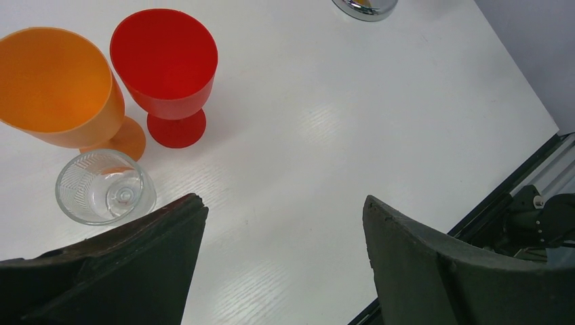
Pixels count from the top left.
What distance is pixel (314,126) from the camera at? Reply in plain English. The z-distance from the camera to pixel (314,126) is 45.0 cm.
Tell me the distance from the viewpoint to pixel (441,138). Reply in plain English. Looking through the camera, pixel (441,138) is about 51.5 cm away.
Can you measure pixel (441,138) to pixel (314,126)? Reply in plain English. Measured point to point, pixel (441,138) and pixel (314,126) are 23.7 cm apart.
I'm checking: pixel (218,281) further than 23 cm from the camera? Answer yes or no. Yes.
Give the depth of pixel (75,224) relative to the camera. Reply in plain English. The image puts pixel (75,224) at a depth of 33.7 cm.
